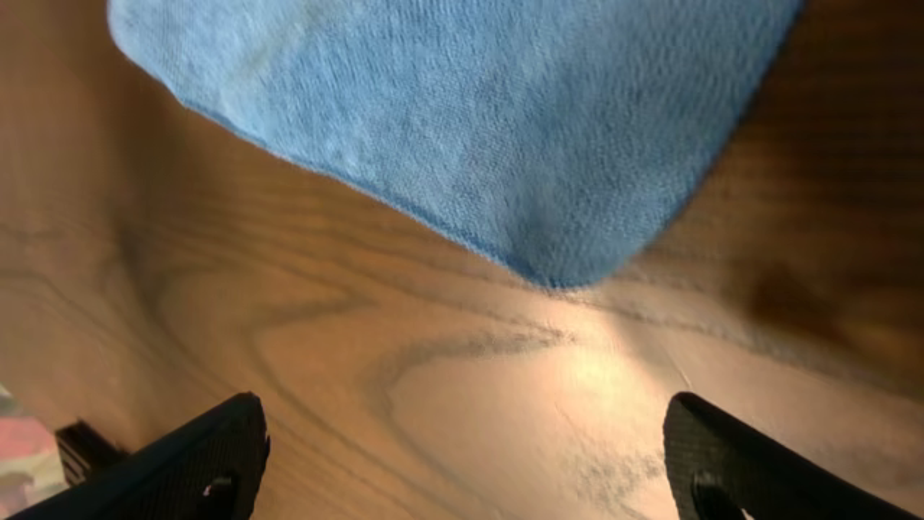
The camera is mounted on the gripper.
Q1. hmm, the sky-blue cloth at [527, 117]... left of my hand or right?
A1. Right, I think.

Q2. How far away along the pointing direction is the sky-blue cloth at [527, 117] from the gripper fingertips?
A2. The sky-blue cloth at [527, 117] is 6.4 centimetres ahead.

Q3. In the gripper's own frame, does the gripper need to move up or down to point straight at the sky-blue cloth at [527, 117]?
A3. You'd move up.

